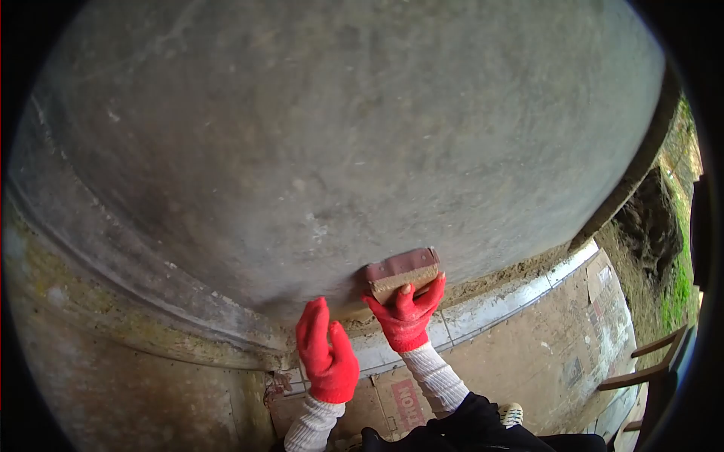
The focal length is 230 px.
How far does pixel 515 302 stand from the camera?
539 millimetres

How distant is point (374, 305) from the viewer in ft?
1.14

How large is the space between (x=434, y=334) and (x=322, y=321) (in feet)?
1.34

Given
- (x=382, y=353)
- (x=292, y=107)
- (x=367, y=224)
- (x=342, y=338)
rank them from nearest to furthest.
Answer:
1. (x=292, y=107)
2. (x=367, y=224)
3. (x=342, y=338)
4. (x=382, y=353)

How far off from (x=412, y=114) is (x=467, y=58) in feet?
0.19

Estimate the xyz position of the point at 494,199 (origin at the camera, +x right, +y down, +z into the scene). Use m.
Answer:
(0.167, -0.041, 0.240)

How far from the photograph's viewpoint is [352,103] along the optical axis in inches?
4.83

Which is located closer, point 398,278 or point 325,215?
point 325,215

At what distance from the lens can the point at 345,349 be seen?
25.8 cm

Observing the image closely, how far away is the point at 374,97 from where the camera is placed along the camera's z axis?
12.2 cm

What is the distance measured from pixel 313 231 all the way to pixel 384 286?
0.407 ft

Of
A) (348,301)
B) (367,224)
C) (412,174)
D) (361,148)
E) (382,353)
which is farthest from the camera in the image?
(382,353)

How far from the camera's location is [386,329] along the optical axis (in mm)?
346

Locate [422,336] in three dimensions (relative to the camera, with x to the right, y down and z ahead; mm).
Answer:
(113, 176, 354)

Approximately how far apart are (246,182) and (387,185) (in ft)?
0.37

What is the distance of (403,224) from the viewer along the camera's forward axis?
245 mm

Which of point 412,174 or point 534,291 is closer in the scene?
point 412,174

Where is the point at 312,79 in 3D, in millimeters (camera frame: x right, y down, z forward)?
(-23, -84, 104)

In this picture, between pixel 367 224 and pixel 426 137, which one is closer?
pixel 426 137

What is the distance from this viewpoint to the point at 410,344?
1.117ft

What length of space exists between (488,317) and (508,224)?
358mm

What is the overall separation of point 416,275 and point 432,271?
2.1cm

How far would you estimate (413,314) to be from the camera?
1.049 ft
